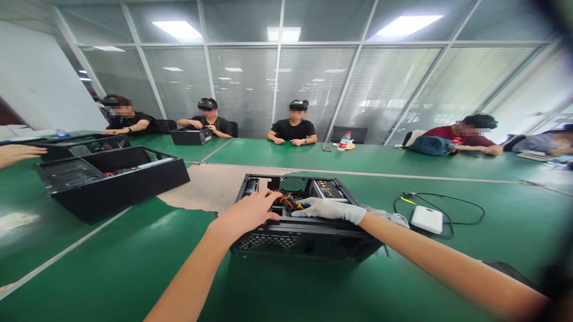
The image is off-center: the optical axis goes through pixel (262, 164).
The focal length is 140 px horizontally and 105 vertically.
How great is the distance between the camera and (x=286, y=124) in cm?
159.8

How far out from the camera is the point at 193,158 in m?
1.061

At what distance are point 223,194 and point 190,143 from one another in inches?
41.37

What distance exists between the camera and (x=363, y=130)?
213.4 centimetres

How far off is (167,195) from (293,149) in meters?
1.128

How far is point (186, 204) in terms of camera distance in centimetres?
58.7

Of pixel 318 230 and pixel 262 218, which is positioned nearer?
pixel 262 218

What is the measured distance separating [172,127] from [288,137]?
248.9cm

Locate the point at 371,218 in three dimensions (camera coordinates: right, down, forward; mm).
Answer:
(223, 148, 288)

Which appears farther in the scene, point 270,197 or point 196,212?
point 196,212

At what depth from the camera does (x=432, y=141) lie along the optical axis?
1.302m

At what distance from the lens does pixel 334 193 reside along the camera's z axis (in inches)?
18.00

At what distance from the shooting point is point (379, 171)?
105.4 cm

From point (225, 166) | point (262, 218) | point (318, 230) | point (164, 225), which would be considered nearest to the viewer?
point (262, 218)

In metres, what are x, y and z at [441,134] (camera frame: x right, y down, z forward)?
(2.158, -0.477, 1.687)

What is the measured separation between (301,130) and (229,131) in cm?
87.9

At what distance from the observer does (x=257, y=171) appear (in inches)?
33.87

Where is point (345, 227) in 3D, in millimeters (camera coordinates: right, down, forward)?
(197, 198, 331)

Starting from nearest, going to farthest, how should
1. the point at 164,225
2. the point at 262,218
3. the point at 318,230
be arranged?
the point at 262,218
the point at 318,230
the point at 164,225

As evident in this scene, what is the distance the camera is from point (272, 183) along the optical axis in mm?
577

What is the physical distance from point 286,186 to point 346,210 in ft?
0.895

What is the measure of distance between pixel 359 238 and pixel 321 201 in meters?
0.119

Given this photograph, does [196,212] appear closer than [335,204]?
No
